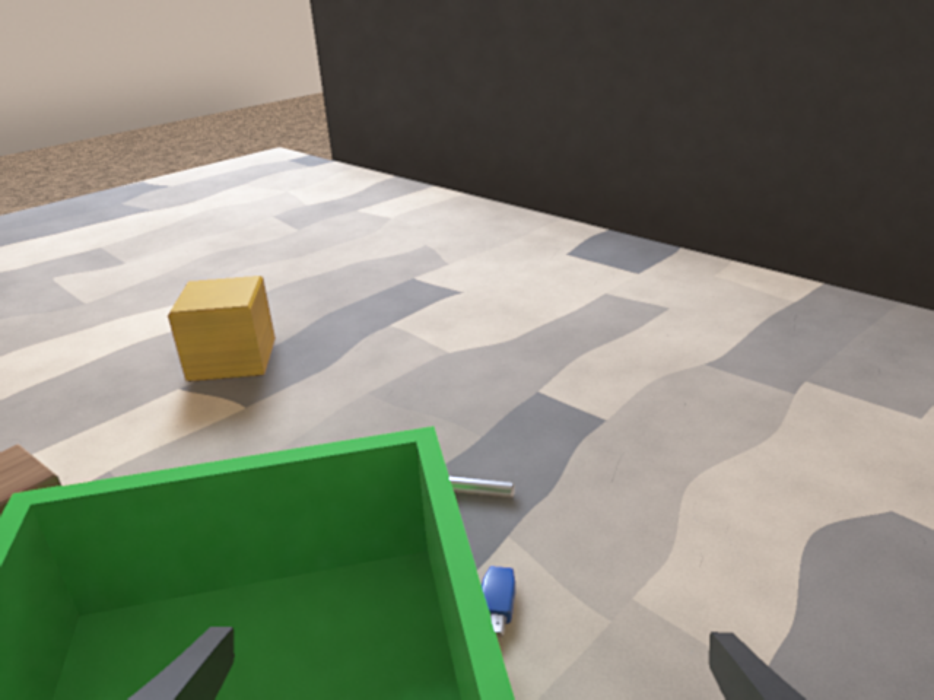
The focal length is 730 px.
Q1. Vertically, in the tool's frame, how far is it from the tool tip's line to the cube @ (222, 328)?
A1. According to the wrist camera, the cube @ (222, 328) sits relative to the claw's center line at 4.5 centimeters up.

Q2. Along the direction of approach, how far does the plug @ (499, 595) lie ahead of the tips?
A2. Along the tool axis, the plug @ (499, 595) sits beyond the tool tip by 9.5 centimeters.

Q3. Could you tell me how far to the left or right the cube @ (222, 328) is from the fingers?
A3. With respect to the gripper tips, the lateral displacement of the cube @ (222, 328) is 12.9 centimeters left.

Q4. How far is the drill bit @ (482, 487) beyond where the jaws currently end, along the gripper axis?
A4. The forward distance from the fingertips along the approach axis to the drill bit @ (482, 487) is 14.9 centimeters.

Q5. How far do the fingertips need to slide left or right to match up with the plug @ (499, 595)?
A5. The left-right offset of the plug @ (499, 595) with respect to the end effector is 0.9 centimeters right.

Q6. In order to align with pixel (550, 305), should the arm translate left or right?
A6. Relative to my fingers, pixel (550, 305) is on my right.

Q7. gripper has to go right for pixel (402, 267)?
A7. No.

